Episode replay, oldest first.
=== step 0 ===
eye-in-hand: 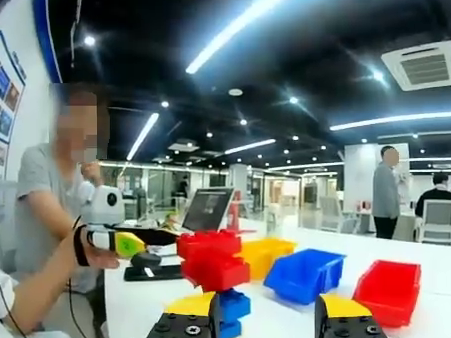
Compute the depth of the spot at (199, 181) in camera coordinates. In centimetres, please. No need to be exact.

557 cm

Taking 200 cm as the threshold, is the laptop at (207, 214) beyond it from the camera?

no

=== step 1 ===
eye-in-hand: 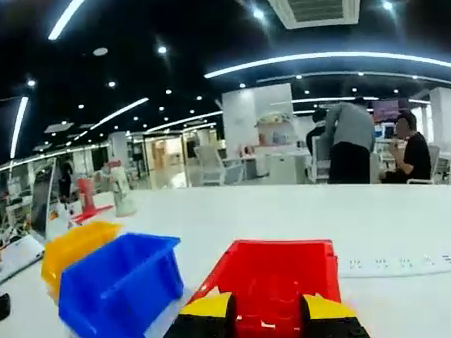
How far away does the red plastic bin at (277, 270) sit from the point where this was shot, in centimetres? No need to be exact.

21 cm

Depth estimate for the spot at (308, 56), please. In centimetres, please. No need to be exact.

314 cm

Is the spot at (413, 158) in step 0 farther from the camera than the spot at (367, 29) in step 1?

yes

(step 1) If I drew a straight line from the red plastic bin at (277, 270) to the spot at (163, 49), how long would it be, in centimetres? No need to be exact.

358 cm

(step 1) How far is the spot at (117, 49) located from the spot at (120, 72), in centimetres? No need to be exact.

77 cm

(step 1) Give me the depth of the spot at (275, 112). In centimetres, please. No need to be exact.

377 cm

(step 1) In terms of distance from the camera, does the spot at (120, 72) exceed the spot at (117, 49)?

yes

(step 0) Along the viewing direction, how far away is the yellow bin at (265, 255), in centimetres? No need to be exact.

49 cm

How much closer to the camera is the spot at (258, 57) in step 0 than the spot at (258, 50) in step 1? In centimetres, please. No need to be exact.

68 cm

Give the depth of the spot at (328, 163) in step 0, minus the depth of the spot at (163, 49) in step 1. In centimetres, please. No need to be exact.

172 cm

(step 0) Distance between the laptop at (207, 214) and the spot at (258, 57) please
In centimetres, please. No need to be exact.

241 cm

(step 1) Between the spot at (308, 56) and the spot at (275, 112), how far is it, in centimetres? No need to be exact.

124 cm

